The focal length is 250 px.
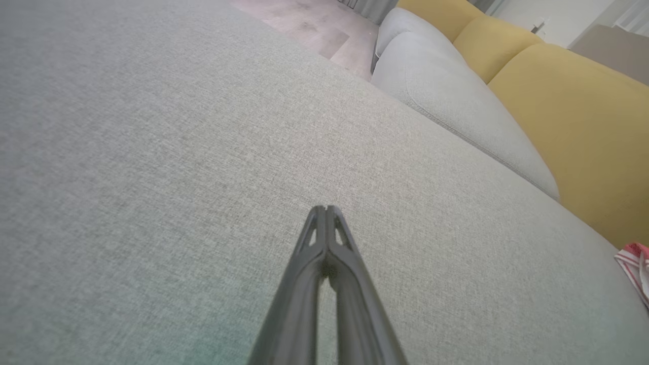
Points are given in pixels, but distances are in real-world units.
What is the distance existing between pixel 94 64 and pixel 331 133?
0.183 meters

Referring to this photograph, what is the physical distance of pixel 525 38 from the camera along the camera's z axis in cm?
132.0

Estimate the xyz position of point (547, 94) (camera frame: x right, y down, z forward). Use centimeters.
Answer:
(90.0, -40.2, 95.8)

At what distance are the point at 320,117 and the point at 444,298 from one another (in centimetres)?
18.1

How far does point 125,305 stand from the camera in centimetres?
10.3

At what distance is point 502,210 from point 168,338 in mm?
320

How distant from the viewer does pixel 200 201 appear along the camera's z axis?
14.0 centimetres

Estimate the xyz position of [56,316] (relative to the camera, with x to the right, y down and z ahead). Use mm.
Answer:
(-105, 48, 90)

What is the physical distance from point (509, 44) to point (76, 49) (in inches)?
74.86

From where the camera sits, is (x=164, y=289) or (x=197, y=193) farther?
(x=197, y=193)

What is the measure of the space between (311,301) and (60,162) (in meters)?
0.150

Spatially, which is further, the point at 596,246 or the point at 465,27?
the point at 465,27

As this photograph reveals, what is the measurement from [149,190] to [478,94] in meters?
0.969

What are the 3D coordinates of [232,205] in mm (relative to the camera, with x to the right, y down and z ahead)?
(-54, 7, 146)

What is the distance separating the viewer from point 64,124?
0.133 m

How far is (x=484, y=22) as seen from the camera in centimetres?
185.7

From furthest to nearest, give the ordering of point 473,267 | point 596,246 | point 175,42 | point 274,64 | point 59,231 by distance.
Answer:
point 596,246 → point 274,64 → point 175,42 → point 473,267 → point 59,231

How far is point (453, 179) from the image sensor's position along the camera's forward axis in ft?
0.884

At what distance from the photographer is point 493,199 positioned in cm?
28.3

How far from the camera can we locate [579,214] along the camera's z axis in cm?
65.2

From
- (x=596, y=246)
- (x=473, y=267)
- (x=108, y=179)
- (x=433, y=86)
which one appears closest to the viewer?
(x=108, y=179)

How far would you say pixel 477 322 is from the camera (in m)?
0.169
